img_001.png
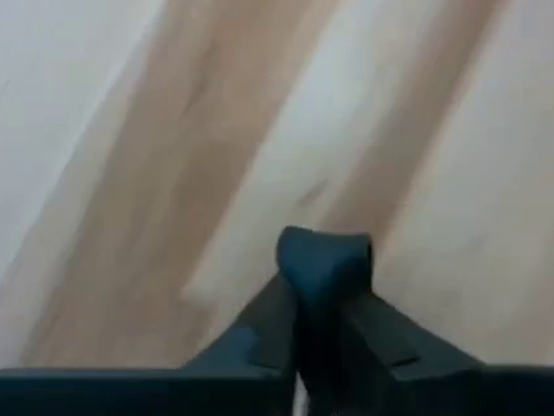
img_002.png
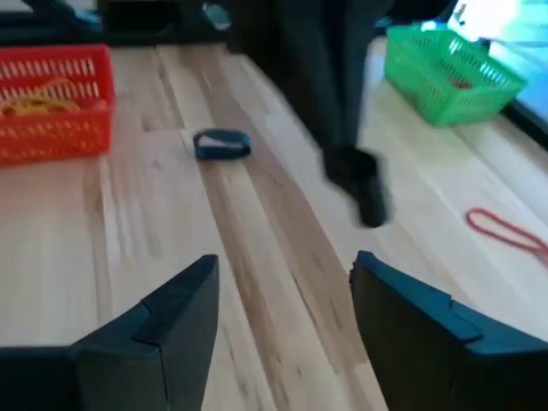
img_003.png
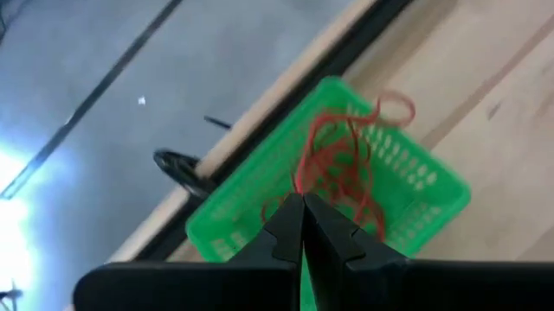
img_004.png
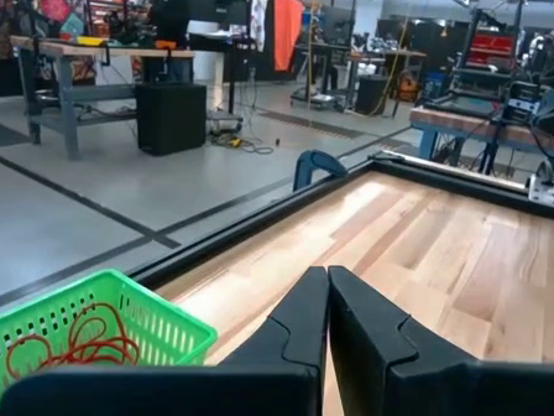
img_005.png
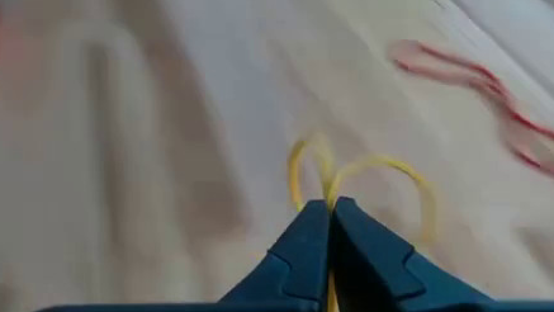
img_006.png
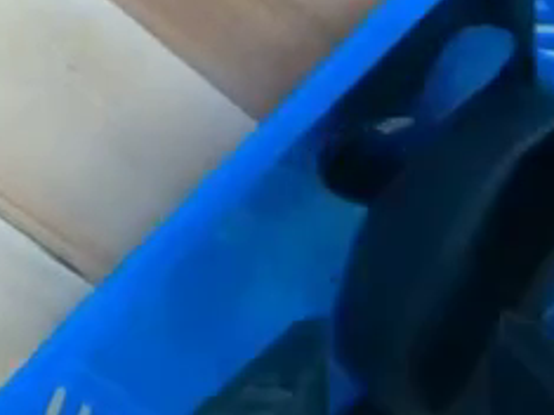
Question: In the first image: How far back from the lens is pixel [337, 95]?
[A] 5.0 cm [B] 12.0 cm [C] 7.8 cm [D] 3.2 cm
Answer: B

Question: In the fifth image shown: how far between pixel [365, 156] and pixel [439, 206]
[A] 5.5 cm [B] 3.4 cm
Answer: A

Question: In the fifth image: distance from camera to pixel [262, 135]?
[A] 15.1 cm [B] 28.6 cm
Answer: B

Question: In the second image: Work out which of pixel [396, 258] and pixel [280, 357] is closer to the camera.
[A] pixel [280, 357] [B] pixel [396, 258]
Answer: A

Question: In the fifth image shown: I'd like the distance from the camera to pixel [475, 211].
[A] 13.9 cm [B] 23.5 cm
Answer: B

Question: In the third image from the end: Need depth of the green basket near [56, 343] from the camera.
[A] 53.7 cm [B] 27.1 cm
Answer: B

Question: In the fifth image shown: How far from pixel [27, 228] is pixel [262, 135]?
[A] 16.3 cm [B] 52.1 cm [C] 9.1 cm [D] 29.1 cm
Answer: A

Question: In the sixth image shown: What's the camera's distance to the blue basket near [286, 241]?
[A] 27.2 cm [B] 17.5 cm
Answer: B

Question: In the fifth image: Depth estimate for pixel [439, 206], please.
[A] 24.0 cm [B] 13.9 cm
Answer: A

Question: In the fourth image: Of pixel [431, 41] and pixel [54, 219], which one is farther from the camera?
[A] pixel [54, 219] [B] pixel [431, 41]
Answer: B

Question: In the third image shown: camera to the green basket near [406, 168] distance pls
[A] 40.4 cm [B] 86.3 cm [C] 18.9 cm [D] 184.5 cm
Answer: C

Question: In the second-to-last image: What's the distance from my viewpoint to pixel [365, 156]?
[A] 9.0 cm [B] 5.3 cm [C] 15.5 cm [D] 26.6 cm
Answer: D

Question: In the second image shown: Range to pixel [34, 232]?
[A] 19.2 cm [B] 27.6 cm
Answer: B

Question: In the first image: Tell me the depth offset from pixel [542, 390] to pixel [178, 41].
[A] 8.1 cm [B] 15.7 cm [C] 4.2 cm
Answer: A

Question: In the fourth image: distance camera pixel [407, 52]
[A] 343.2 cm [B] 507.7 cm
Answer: B

